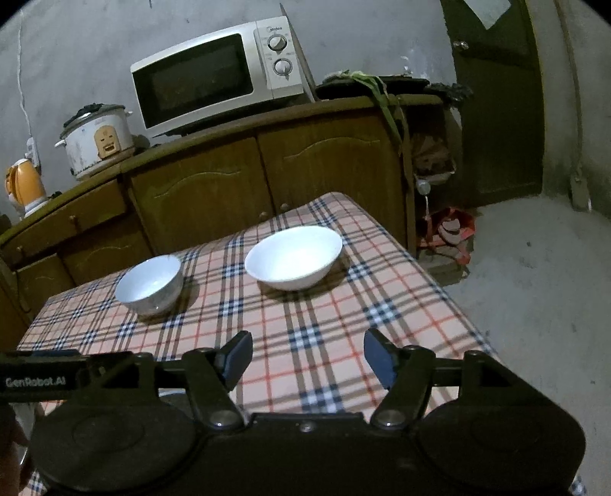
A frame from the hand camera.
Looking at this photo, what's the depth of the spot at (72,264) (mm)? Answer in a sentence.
Seen from the camera, the spot at (72,264) lies at a depth of 732mm.
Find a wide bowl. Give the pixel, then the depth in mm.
(293,258), 476mm
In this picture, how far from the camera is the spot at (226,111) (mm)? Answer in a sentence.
The spot at (226,111) has a depth from the camera of 678mm.
